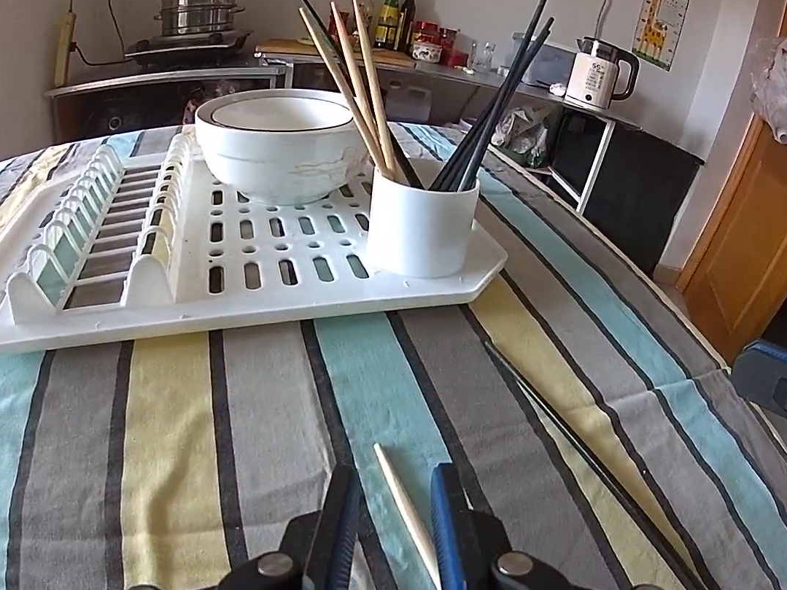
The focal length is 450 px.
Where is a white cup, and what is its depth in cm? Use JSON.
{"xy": [420, 230], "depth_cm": 26.0}
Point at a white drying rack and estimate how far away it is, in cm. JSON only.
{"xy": [209, 257], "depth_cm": 27.6}
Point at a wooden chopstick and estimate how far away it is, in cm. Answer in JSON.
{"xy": [327, 53], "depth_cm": 21.7}
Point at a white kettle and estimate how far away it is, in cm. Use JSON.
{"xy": [594, 76], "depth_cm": 105.4}
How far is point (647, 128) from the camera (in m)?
1.586
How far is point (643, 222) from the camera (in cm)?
171.3
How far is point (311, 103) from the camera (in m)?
0.354
